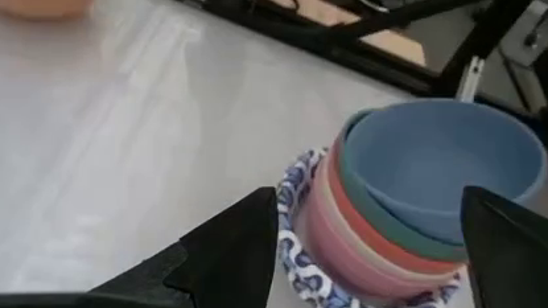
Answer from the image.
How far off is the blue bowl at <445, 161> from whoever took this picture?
37.9 centimetres.

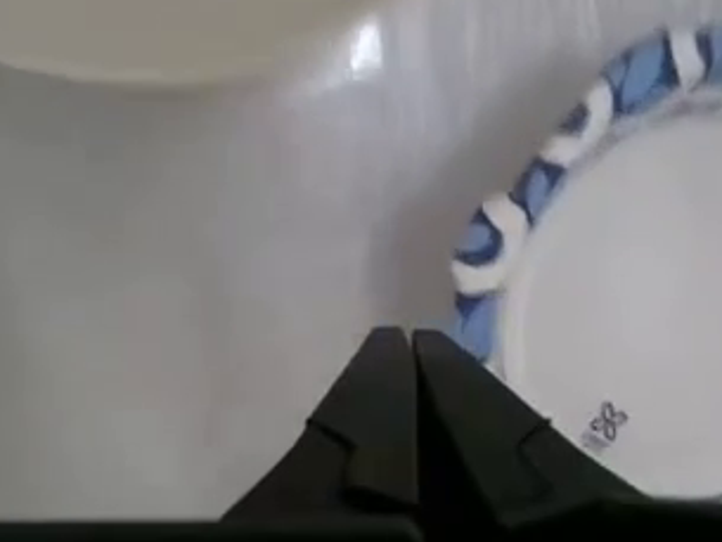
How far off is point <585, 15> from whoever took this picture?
22.1 centimetres.

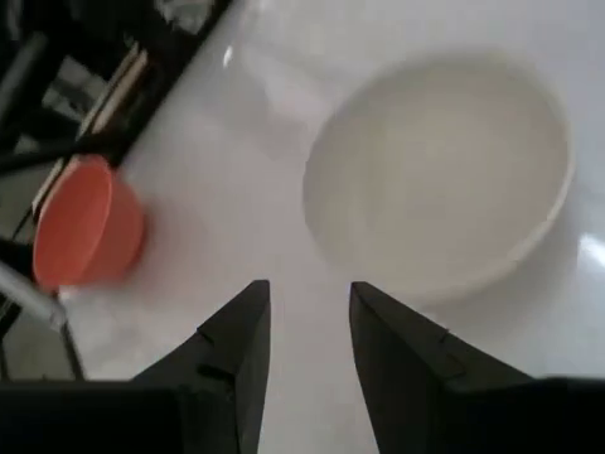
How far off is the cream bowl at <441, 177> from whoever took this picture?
29.4 centimetres.

